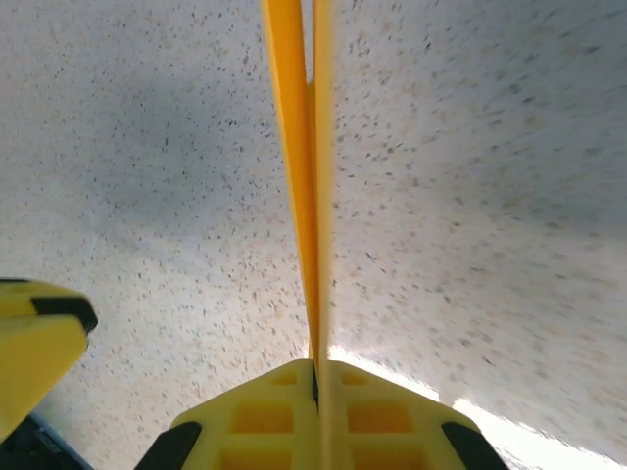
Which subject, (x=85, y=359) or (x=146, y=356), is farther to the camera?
(x=85, y=359)

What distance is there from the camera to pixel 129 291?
305 mm

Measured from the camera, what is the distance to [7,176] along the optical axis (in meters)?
0.41

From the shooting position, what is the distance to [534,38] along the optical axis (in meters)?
0.16

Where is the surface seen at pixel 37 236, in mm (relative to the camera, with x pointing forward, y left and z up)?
(379, 277, 2)

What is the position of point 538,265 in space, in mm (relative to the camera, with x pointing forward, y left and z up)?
(160, -94, -11)

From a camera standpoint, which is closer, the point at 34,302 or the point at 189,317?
the point at 34,302

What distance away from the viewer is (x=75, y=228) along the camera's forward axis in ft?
1.12

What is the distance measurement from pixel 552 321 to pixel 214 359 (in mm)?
202

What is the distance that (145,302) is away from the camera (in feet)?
0.97

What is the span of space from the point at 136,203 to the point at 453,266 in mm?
238

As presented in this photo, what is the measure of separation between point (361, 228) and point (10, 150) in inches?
16.19

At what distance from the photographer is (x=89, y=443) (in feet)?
1.14

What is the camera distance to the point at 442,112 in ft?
0.58

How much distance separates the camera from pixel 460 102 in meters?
0.17

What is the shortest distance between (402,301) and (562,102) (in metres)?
0.11

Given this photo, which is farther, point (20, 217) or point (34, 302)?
point (20, 217)

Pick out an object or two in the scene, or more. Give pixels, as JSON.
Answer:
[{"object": "folded paper", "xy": [299, 147]}]
